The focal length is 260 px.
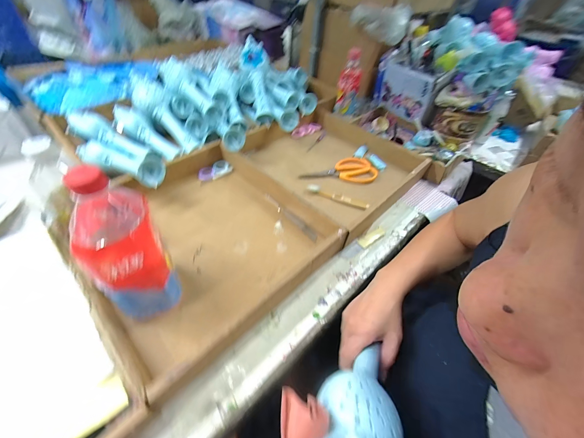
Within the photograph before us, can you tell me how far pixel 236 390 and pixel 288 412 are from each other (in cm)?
13.5

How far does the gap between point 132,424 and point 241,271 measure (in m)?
0.222

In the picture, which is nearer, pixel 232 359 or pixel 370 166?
pixel 232 359

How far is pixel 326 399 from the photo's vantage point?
0.241 metres

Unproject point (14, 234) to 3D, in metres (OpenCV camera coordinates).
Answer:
(-0.405, 0.022, 0.375)

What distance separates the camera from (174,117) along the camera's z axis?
0.609 meters

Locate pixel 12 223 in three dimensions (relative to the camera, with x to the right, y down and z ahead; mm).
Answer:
(-415, 7, 382)

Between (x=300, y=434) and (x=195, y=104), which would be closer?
(x=300, y=434)

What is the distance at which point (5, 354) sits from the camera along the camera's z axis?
30.2 centimetres

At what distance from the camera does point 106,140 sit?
0.564m

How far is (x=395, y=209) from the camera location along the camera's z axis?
0.568 metres

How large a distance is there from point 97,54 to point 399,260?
3.951ft

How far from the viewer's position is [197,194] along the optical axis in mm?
543

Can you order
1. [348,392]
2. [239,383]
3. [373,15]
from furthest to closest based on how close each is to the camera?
[373,15] > [239,383] > [348,392]

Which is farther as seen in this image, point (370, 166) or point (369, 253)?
point (370, 166)

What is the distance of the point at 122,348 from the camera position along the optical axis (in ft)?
0.982

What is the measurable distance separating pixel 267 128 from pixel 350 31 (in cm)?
39.4

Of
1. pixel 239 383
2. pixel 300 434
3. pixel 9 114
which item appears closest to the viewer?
pixel 300 434

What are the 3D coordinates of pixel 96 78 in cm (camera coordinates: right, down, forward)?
(-57.4, -41.1, 75.1)

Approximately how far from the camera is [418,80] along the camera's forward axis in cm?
69.0

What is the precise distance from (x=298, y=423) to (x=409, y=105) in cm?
83.0

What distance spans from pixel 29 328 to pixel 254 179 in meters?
0.425

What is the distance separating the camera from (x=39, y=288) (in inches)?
13.70
